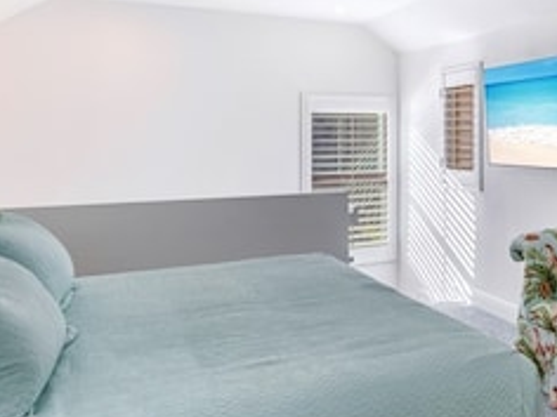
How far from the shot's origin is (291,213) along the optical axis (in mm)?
5091

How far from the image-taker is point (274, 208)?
5.08 m

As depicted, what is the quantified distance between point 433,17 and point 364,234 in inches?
91.9

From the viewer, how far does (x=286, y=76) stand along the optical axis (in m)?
5.79

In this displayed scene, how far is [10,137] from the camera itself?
17.0ft

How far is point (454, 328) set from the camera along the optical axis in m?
2.30

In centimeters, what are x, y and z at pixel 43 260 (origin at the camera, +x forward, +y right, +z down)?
(281, -90, 18)

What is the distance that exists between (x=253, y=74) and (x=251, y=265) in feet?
8.53

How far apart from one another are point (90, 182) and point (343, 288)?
307 cm

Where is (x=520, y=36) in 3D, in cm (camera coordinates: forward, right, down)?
(441, 186, -132)

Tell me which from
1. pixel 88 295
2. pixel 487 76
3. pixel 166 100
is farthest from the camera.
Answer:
pixel 166 100

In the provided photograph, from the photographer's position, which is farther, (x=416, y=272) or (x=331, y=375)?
(x=416, y=272)

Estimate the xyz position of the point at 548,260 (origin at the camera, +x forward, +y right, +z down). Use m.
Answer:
(3.44, 1.57, 0.31)

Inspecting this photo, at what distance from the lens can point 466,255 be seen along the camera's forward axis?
5344 mm

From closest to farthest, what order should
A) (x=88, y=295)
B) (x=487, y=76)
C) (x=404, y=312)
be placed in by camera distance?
(x=404, y=312), (x=88, y=295), (x=487, y=76)

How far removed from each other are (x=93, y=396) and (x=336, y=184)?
172 inches

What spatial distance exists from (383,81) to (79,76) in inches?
107

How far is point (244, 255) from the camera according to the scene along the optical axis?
5069mm

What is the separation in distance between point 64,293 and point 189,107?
2900 mm

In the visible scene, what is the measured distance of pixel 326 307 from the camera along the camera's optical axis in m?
2.71

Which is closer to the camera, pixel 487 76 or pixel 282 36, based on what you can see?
pixel 487 76

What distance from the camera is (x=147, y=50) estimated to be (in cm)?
542

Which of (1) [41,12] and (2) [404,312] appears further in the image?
(1) [41,12]
